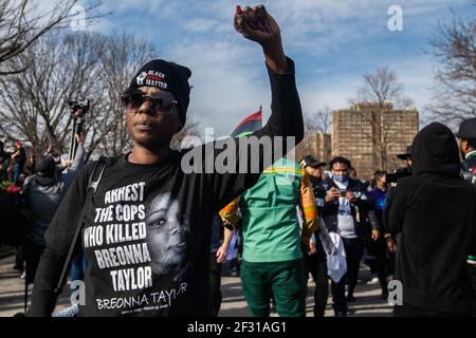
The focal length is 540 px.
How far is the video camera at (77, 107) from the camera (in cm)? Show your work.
Edges: (68, 104), (90, 104)
True size ~ 18.1 cm
Size in pixels = 90 - 68 = 22 px
Distance = focal length * true size / size in pixels = 540 * 18.1 / 22 = 444.3 cm
